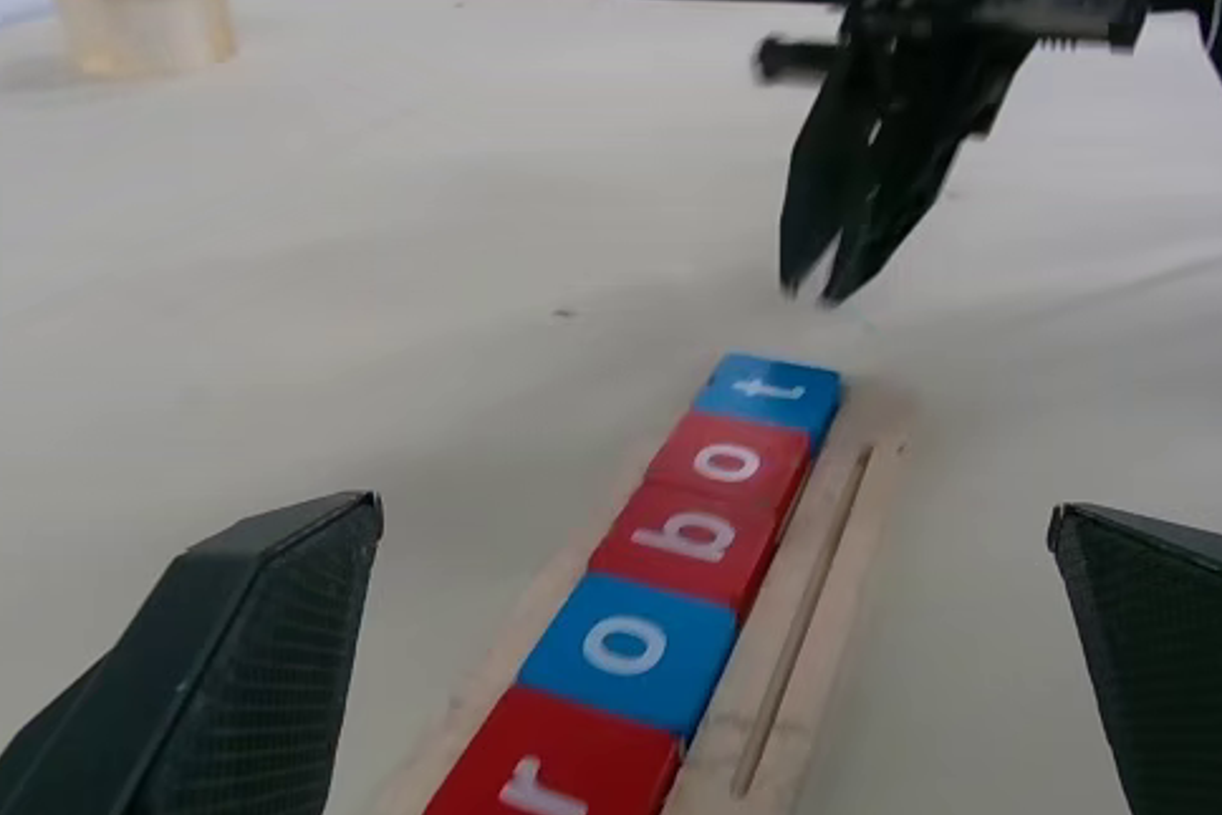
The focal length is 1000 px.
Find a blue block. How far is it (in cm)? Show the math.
Location: (629, 649)
Endpoints: (553, 621), (718, 678)
Apparent size = sqrt((718 - 553)^2 + (678 - 621)^2) = 175 px
Real size ≈ 3.1 cm
Distance from the camera = focal length * real size / apparent size = 1000 * 3.1 / 175 = 17.7 cm
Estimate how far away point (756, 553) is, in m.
0.188
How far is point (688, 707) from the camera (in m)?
0.157
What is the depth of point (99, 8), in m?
0.516
